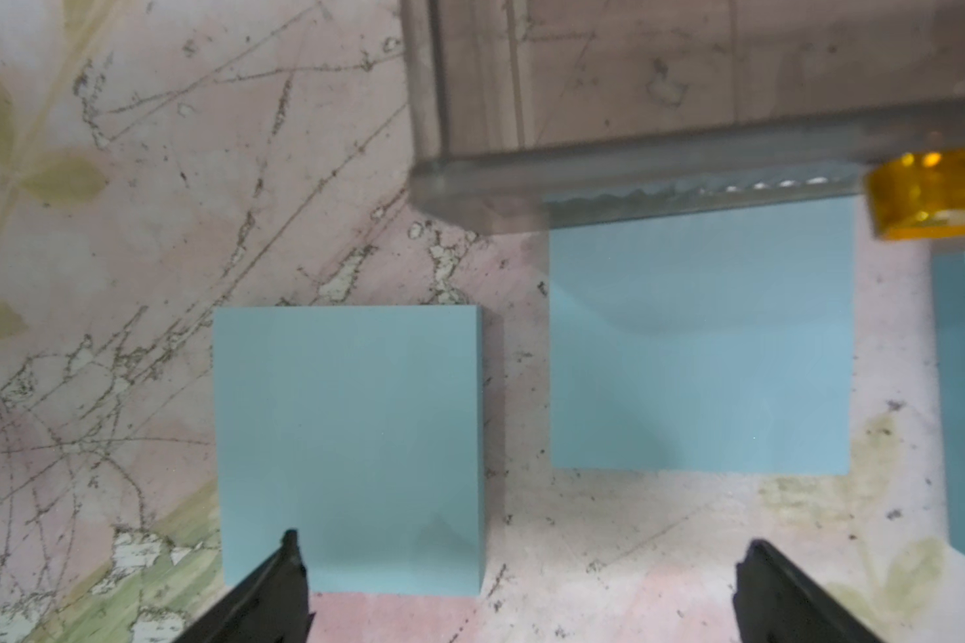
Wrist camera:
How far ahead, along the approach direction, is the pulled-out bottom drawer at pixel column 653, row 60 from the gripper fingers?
77 mm
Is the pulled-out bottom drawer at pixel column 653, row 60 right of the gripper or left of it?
right
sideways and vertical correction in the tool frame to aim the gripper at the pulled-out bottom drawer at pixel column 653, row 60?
right 36 mm; up 93 mm
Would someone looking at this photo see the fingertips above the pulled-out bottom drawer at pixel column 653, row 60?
no
